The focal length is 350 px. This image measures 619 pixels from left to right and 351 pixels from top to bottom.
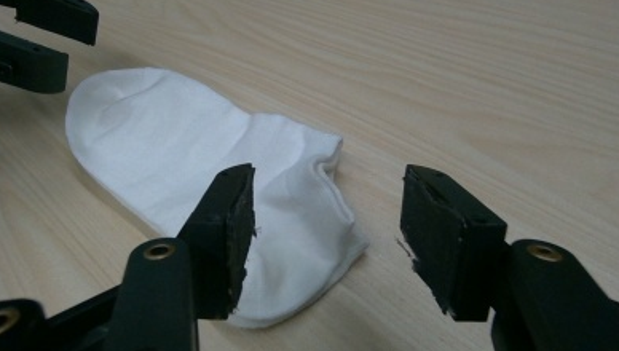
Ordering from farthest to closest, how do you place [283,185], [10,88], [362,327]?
[10,88]
[283,185]
[362,327]

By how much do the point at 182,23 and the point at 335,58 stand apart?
136 mm

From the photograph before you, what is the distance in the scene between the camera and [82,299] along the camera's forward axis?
146 mm

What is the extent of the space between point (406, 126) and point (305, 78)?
0.238ft

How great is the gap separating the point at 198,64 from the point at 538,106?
214 mm

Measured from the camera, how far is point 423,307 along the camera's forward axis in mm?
137

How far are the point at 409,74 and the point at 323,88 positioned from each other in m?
0.055

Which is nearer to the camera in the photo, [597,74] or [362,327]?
[362,327]

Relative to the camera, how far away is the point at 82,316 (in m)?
0.062

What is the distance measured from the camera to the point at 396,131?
7.52 inches

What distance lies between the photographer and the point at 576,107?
0.193 meters

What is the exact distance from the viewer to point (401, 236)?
15.5 centimetres

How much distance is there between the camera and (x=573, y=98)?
197 millimetres

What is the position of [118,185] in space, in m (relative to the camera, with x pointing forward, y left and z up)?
(0.175, 0.098, -0.005)

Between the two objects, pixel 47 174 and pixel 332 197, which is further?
pixel 47 174

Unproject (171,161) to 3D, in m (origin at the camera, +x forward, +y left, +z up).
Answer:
(0.183, 0.074, 0.007)

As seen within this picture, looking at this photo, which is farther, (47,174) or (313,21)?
(313,21)

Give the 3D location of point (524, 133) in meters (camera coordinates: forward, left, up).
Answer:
(0.185, -0.113, 0.022)

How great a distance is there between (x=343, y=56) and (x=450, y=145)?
9.7 centimetres

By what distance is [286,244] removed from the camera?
0.498 ft

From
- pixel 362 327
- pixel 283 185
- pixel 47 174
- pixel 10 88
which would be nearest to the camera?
pixel 362 327

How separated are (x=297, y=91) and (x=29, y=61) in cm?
14.2

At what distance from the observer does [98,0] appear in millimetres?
310
